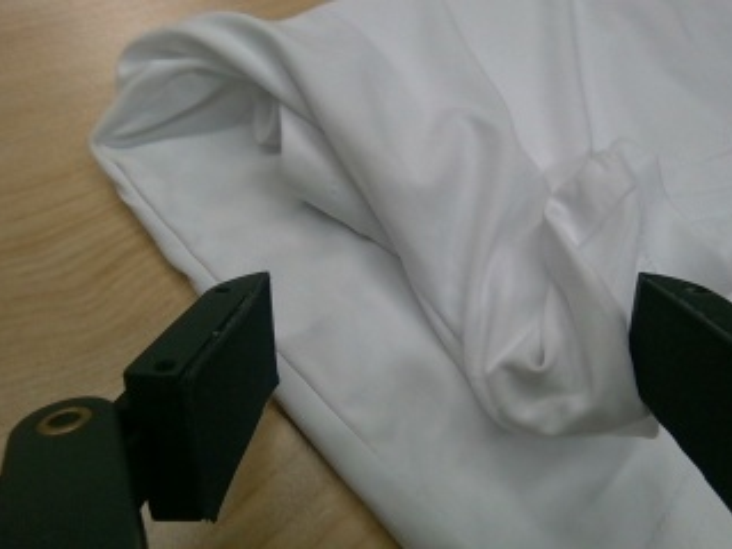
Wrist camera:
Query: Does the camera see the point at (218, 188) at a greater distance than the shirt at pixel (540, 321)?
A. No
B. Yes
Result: B. Yes
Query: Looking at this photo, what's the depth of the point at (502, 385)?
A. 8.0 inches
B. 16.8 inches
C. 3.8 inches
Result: C. 3.8 inches
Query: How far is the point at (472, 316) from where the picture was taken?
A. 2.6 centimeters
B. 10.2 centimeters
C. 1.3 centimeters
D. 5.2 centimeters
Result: B. 10.2 centimeters
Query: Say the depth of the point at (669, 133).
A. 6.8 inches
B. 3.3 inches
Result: A. 6.8 inches
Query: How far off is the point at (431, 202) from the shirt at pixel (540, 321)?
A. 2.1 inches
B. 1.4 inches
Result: B. 1.4 inches
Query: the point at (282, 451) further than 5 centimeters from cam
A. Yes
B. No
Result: A. Yes
